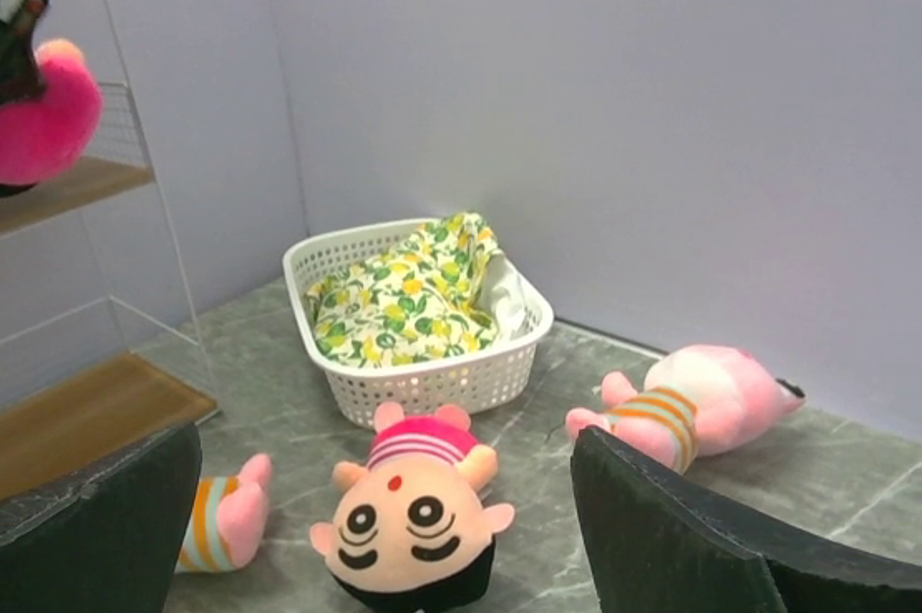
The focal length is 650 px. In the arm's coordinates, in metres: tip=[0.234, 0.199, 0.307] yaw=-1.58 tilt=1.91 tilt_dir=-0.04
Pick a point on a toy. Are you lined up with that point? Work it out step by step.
Toy: pixel (710, 400)
Spot straight below the gripper: below the picture
Gap right in the picture ≈ 0.223 m
Gap up in the picture ≈ 0.311 m
Picture right, in the arm's axes = (cos(yaw), sin(yaw)) = (cos(-1.58), sin(-1.58)) = (-0.009, -1.000)
Picture up, in the arm's axes = (-sin(yaw), cos(yaw)) = (1.000, -0.009)
Move = gap right × picture right + gap up × picture up = 0.223 × (-0.009, -1.000) + 0.311 × (1.000, -0.009) = (0.309, -0.226) m
Goal = tip + move = (0.234, 0.199) + (0.309, -0.226) = (0.543, -0.027) m
Length of the move = √(0.309² + (-0.226)²) = 0.383 m
Lined up (within 0.02 m)? 0.383 ≥ 0.02, so no
